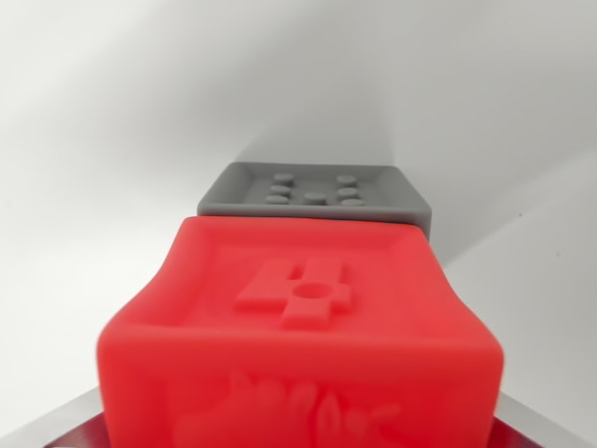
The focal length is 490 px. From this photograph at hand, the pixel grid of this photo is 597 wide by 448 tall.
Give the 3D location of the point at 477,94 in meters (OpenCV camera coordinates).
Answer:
(0.056, -0.041, 0.155)

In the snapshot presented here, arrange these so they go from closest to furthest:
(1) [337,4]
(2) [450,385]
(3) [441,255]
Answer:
(2) [450,385]
(1) [337,4]
(3) [441,255]

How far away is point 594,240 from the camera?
16.8cm

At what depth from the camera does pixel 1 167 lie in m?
0.17

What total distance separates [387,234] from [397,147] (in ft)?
0.22

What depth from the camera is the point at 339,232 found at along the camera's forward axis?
101mm

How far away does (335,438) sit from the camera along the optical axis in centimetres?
7.2

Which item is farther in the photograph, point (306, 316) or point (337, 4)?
point (337, 4)

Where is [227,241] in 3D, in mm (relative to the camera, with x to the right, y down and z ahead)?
(-14, 3, 99)

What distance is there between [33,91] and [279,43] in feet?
0.26

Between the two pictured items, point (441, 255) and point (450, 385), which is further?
point (441, 255)

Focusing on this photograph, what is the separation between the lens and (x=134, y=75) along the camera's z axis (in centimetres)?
15.7

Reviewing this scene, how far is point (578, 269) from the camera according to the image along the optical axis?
171 millimetres

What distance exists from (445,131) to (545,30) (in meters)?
0.04

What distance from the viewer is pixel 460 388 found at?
6.9 centimetres

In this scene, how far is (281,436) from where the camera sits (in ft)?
0.24

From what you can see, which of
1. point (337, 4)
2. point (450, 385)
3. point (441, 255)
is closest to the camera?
point (450, 385)

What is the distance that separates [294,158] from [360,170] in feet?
0.07

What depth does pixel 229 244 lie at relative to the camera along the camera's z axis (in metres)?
0.10

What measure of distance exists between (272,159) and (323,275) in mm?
85

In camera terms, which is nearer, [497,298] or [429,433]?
[429,433]

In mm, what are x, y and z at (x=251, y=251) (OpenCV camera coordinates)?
(-9, 5, 97)

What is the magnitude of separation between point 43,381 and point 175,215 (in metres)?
0.09
